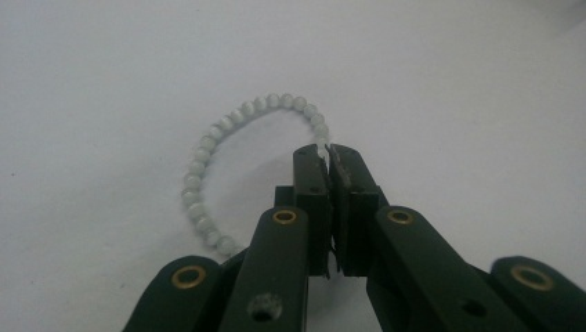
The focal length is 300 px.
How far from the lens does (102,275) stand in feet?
0.308

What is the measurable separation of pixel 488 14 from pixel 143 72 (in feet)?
0.627

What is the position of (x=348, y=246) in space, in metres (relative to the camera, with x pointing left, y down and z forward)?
(-0.015, 0.021, 0.079)

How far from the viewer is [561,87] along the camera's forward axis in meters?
0.145

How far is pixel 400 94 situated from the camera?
5.43 inches

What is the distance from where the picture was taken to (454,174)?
0.387 feet

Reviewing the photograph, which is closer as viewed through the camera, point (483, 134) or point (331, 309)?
point (331, 309)

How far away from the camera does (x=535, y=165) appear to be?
122 mm

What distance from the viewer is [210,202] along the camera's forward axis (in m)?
0.107

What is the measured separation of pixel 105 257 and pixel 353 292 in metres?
0.080

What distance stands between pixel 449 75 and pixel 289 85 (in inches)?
3.10

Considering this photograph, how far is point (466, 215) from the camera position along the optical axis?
0.110 m

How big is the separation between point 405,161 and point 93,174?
0.394 ft

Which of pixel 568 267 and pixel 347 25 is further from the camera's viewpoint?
pixel 347 25

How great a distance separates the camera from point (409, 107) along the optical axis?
0.134 meters

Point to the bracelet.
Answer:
[228,139]

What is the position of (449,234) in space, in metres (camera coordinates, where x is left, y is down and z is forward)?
(-0.056, 0.024, 0.106)

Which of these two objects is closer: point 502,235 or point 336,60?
point 502,235
